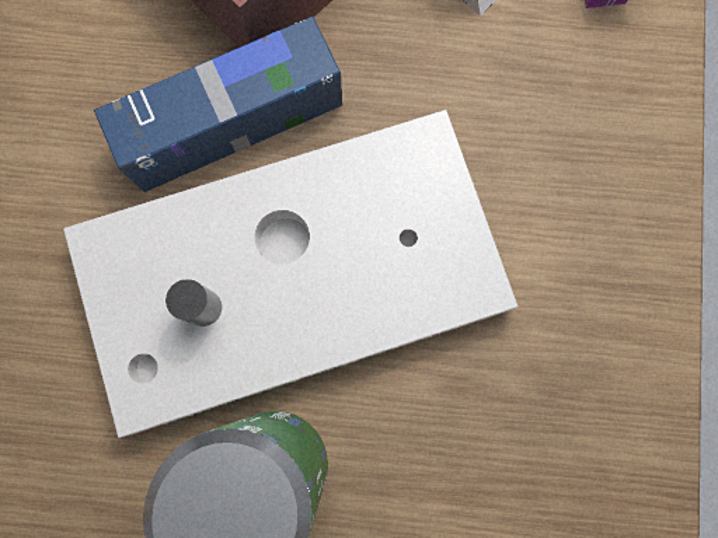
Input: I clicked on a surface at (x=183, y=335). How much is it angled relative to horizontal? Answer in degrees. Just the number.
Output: 0
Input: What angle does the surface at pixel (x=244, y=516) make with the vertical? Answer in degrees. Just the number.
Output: 90
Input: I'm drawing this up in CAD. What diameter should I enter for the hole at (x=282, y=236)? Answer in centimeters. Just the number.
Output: 3
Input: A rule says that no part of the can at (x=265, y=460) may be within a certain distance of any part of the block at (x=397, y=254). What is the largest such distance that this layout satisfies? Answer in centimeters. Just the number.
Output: 1
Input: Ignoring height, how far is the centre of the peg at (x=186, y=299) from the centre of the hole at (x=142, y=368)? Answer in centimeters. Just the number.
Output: 4
